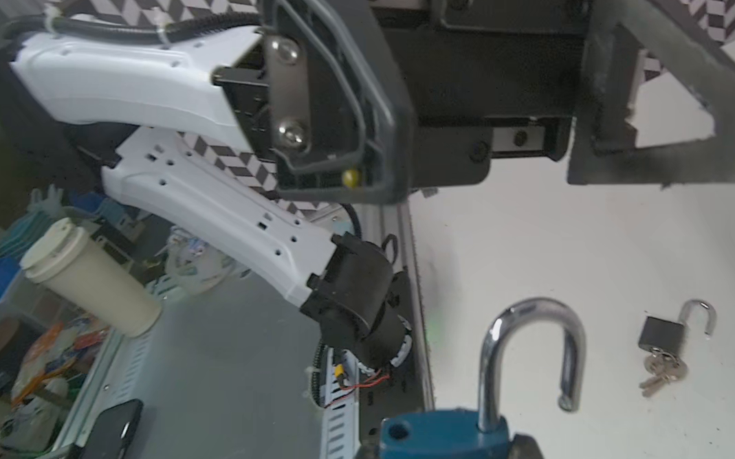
How far away does the spot at (203, 356) sit from the point where this was shot?
A: 69 centimetres
B: 34 centimetres
C: 142 centimetres
A
the camera and the spot at (356, 283) more than 100 centimetres apart?
A: No
B: Yes
A
What is the depth value of the spot at (163, 143)?
A: 24 centimetres
B: 43 centimetres
B
How far does the camera sit from the spot at (731, 114)?
A: 6 centimetres
B: 4 centimetres
C: 9 centimetres
C
What's the range from the camera to the spot at (293, 380)?
A: 58 centimetres
B: 186 centimetres
C: 103 centimetres
D: 335 centimetres
A
What distance separates the spot at (584, 21) from the camera?
A: 14 centimetres
B: 23 centimetres
C: 8 centimetres
A
